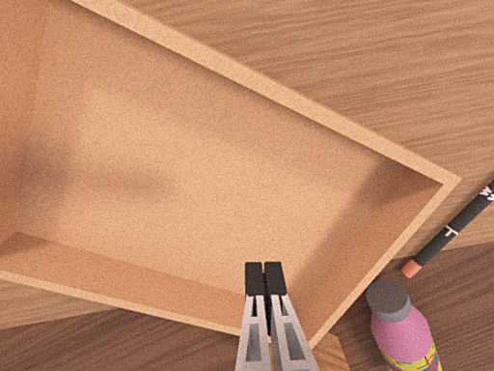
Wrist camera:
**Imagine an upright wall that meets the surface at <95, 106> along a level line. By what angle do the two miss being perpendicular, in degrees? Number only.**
0

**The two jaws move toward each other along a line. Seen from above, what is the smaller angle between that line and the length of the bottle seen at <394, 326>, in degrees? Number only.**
63

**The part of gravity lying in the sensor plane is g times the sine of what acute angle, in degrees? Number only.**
27

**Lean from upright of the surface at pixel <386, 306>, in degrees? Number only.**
0

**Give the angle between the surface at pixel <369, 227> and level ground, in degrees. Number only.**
90

